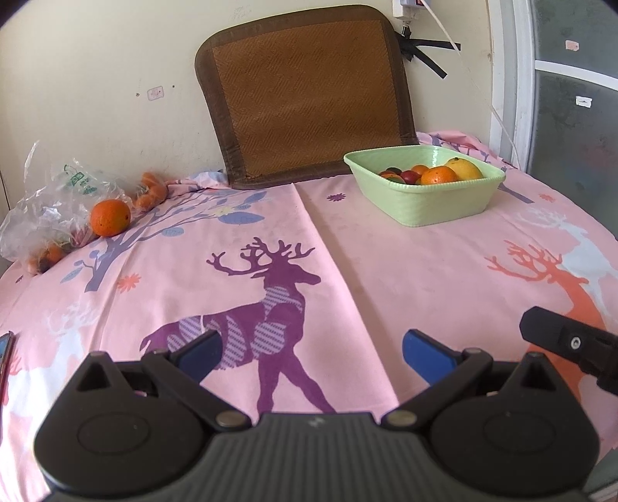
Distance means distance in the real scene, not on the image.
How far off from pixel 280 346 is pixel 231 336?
0.040 metres

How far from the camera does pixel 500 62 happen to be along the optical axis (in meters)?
0.443

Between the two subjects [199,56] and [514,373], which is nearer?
[514,373]

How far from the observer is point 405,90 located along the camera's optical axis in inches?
18.97

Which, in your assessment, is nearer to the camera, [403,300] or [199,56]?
[403,300]

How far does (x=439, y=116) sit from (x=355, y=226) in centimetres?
44.2

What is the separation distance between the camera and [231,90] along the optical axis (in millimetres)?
443

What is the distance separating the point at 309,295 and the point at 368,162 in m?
0.253

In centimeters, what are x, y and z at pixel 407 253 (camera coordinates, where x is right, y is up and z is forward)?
(8.6, 1.2, 26.4)

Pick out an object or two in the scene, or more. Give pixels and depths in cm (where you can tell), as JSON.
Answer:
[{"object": "clear plastic bag", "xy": [46, 209]}, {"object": "brown woven mat", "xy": [309, 93], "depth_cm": 46.7}, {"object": "green bowl", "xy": [433, 205], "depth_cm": 27.8}, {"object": "pink tablecloth", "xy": [406, 263], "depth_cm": 25.3}]

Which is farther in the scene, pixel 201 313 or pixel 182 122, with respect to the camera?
pixel 182 122

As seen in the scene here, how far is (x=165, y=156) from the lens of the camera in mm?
495

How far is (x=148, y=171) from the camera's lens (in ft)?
1.645

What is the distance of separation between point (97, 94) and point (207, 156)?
0.295 m

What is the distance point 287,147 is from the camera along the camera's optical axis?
518 millimetres

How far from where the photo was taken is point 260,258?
0.921 ft

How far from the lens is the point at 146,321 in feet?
0.724

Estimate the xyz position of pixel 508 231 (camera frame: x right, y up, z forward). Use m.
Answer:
(0.220, 0.039, 0.278)
